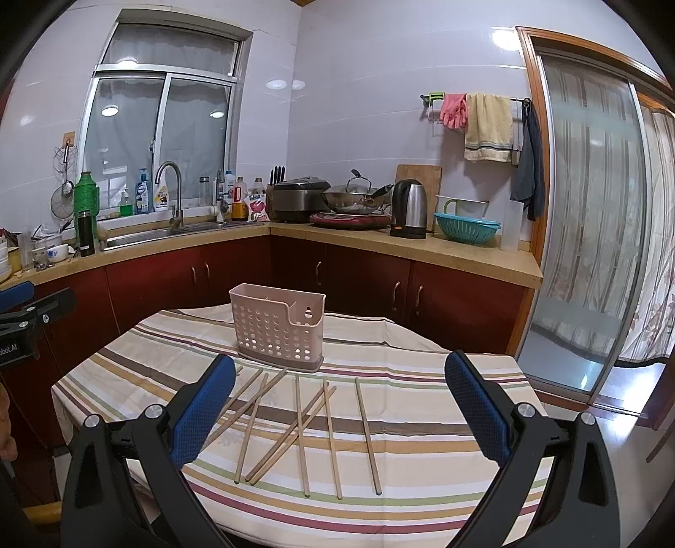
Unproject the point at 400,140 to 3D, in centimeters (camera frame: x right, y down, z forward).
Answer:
(34.7, -80.7, 125.9)

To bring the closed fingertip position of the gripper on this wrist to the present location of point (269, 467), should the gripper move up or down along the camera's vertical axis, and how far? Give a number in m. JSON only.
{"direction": "down", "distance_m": 0.209}

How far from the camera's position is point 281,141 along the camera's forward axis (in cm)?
173.9

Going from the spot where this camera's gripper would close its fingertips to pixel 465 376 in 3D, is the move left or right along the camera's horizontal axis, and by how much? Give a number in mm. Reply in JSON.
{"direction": "right", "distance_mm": 50}

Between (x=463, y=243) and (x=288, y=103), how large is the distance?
1.736 metres

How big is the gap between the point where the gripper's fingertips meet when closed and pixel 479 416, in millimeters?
74

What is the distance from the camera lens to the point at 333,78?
139.1 centimetres

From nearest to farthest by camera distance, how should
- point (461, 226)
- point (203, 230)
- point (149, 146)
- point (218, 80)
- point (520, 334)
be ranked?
1. point (520, 334)
2. point (461, 226)
3. point (203, 230)
4. point (149, 146)
5. point (218, 80)

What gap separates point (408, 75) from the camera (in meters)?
1.092

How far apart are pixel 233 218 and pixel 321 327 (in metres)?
1.254

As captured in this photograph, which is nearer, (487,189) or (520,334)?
(520,334)

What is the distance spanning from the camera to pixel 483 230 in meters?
0.888

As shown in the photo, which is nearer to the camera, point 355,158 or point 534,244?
point 534,244

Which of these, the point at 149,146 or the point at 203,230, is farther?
the point at 149,146

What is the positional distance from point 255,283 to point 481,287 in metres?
0.981

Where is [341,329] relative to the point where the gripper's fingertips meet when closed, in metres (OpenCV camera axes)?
(0.006, 0.082, 0.543)

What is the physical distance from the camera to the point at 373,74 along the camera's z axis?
1214mm

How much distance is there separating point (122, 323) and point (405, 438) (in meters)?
0.993

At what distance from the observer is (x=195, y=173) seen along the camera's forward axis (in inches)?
57.15

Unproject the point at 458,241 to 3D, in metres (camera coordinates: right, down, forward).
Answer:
(0.499, -0.181, 0.990)

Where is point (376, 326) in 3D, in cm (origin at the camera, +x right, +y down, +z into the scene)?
(10.2, 11.5, 70.1)

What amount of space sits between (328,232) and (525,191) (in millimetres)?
886

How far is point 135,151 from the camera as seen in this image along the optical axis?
3.482ft

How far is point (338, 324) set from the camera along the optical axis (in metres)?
0.702

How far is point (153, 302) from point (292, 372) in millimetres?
711

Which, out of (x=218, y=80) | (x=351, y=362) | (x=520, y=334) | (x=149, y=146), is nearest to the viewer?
(x=351, y=362)

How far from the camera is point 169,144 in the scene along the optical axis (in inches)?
48.71
